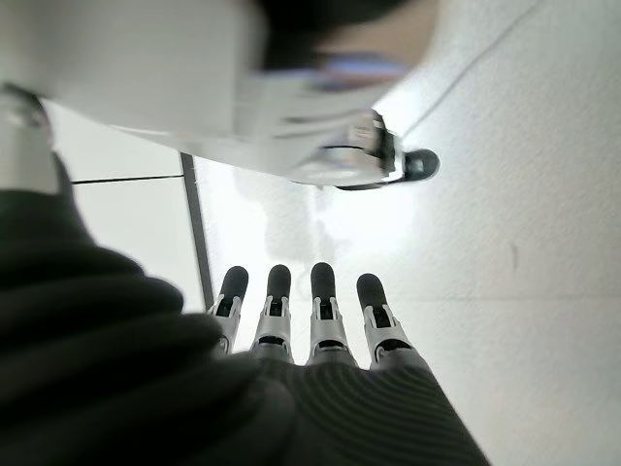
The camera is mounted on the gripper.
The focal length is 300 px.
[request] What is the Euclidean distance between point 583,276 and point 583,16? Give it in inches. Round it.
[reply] 18
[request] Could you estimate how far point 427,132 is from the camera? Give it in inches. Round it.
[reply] 23
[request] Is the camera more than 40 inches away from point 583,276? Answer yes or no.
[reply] No
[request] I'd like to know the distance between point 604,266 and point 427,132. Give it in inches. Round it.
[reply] 16
